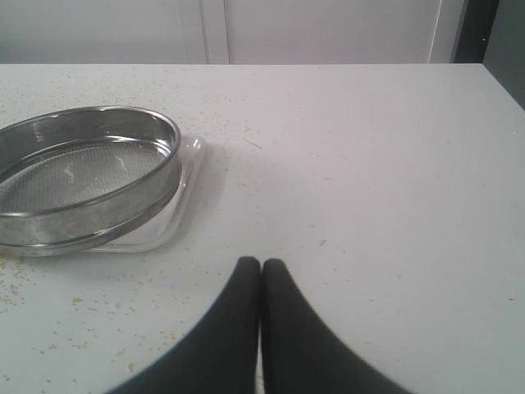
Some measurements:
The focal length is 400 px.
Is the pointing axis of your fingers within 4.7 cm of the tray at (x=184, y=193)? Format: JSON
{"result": false}
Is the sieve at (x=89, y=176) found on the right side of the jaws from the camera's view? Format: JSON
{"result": false}
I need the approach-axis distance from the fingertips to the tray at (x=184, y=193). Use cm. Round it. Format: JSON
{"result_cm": 28}
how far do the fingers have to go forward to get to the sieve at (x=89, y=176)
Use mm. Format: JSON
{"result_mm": 320}
